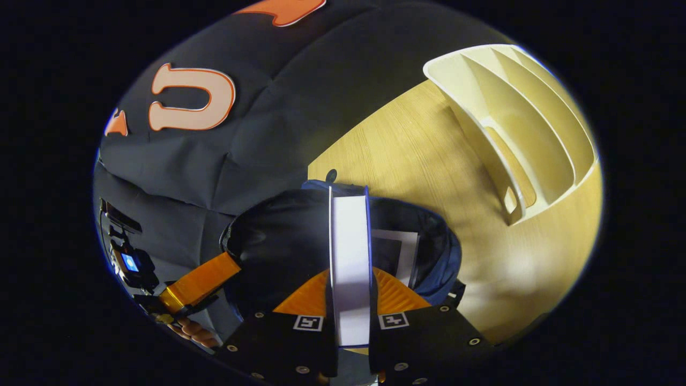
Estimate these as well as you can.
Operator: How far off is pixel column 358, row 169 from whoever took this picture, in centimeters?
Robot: About 41.4 centimeters
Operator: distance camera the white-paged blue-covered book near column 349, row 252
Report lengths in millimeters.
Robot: About 129 millimeters
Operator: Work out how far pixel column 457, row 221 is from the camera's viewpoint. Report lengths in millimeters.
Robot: About 217 millimeters
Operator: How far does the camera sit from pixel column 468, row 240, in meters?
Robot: About 0.196 meters
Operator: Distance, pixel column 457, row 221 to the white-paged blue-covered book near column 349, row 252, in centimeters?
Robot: About 18.7 centimeters
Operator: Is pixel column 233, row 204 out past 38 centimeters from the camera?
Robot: Yep
